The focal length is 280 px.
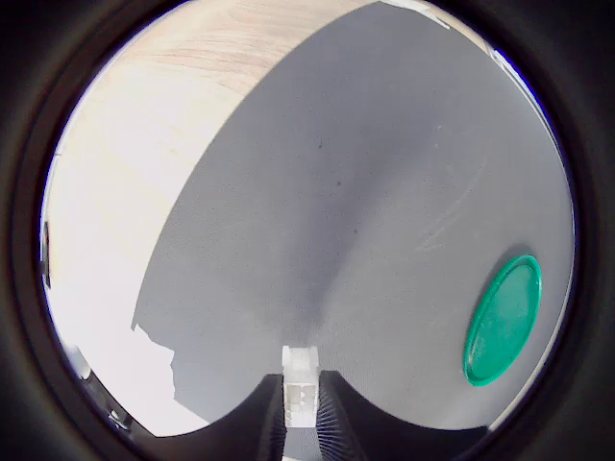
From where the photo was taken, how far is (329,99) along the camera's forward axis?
0.104 metres

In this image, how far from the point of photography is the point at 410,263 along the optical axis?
0.105 m

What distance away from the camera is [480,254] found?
0.340 feet

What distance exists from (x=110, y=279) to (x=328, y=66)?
0.169 metres

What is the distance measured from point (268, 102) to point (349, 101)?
3.6 cm

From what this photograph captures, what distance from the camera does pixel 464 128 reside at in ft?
0.335

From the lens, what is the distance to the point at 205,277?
108 millimetres

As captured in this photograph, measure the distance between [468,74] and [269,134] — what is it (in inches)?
5.50

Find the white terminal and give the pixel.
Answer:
(300, 385)

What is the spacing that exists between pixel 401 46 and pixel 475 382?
20.9 centimetres

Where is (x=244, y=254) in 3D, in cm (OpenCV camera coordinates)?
(-2.6, 0.6, 10.7)

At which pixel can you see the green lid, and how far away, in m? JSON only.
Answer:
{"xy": [503, 321], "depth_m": 0.101}

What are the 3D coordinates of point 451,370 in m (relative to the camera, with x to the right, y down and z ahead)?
(0.076, 0.072, 0.105)

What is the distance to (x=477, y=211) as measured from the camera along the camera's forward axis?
0.339 feet

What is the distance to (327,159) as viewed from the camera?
10.5 centimetres

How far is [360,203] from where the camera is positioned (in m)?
0.105
